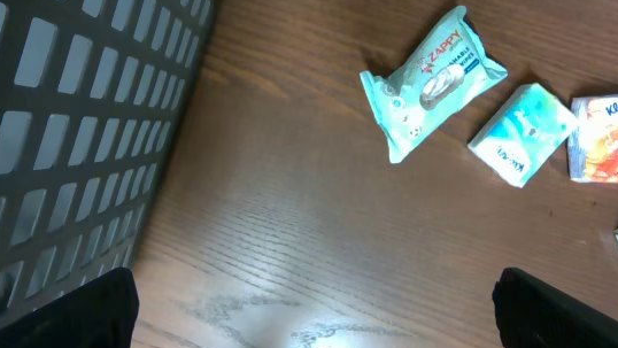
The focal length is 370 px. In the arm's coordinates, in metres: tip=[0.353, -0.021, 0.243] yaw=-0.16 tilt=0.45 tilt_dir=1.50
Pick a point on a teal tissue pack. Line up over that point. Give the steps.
Teal tissue pack: pixel (448, 72)
Spot straight below the gripper: (321, 191)
Error right in the image ≈ 0.100 m
Error up in the image ≈ 0.101 m
Image right, in the arm's axes = (cos(yaw), sin(yaw)) = (cos(-0.16), sin(-0.16)) = (0.987, -0.159)
Image up, in the arm's axes = (-sin(yaw), cos(yaw)) = (0.159, 0.987)
Move = error right × image right + error up × image up = 0.100 × (0.987, -0.159) + 0.101 × (0.159, 0.987) = (0.115, 0.084) m
New position = tip + move = (0.353, -0.021) + (0.115, 0.084) = (0.468, 0.063) m
Distance to move = √(0.115² + 0.084²) = 0.142 m
Already lined up (within 0.02 m)? 0.142 ≥ 0.02, so no
